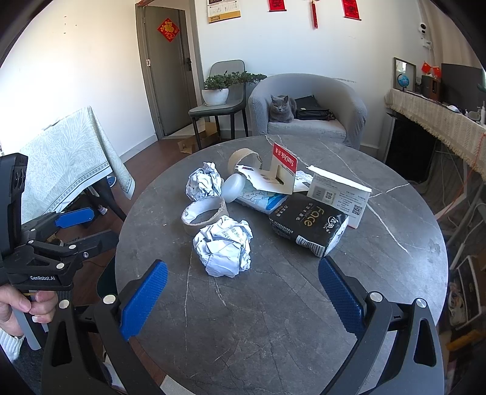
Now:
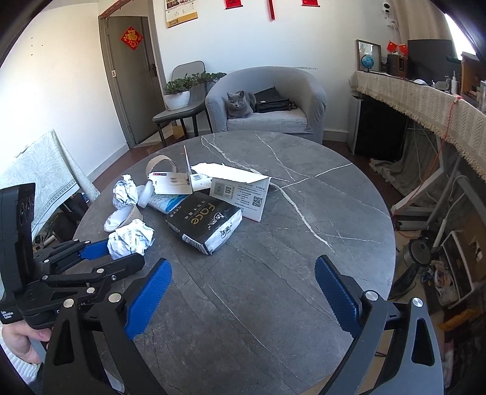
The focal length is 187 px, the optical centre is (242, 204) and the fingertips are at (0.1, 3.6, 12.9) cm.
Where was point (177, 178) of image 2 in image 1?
[267, 175]
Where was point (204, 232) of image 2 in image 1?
[323, 235]
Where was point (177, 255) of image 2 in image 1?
[286, 257]
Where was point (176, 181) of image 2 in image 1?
[267, 178]
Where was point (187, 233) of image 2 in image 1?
[302, 235]
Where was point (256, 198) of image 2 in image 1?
[357, 207]
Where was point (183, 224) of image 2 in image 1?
[296, 225]
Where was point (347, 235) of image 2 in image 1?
[419, 246]
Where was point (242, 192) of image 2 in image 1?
[343, 199]
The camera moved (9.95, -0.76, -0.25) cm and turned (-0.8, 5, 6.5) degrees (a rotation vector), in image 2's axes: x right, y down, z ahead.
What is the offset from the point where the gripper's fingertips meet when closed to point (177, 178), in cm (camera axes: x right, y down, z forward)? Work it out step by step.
Same point in image 1: (267, 175)
Lens distortion: small
Corrected for the turn = (267, 175) rotated by (0.8, -5, -6.5) degrees = (247, 171)
Disparity in x = 247 − 177 = 70 px
Pixels from centre = 247 − 242 = 5 px
Depth = (focal length × move right − pixels from centre × move ahead) ÷ disparity = (187 × 9.95 − 5 × (-0.25)) ÷ 70 = (1860.65 − (-1.25)) ÷ 70 = 1861.9 ÷ 70 = 26.6 cm
Right of the camera ≈ -9.7 cm
Down from the camera ≈ -4.0 cm
Offset = (right, down, depth) − fingertips = (-9.7, -4.0, 26.6) − (0.1, 3.6, 12.9) = (-9.8, -7.6, 13.7) cm
Would closing now pinch that exact spot? no
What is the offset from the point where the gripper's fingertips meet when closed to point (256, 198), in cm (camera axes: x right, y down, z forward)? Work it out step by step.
Same point in image 1: (357, 207)
Lens distortion: too large to triangulate
Depth ≈ 19.9 cm
Right of the camera = (x − centre x) × depth ÷ focal length = (256 − 242) × 19.9 ÷ 187 = 1.5 cm
Down from the camera = (y − centre y) × depth ÷ focal length = (198 − 204) × 19.9 ÷ 187 = -0.6 cm
Offset = (right, down, depth) − fingertips = (1.5, -0.6, 19.9) − (0.1, 3.6, 12.9) = (1.4, -4.2, 7.0) cm
Would closing now pinch that exact spot? no
